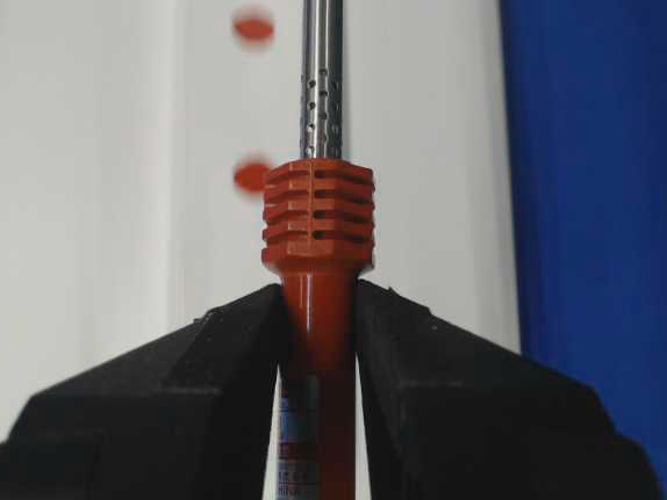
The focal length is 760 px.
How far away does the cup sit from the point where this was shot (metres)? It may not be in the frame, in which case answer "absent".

absent

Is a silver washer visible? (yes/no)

No

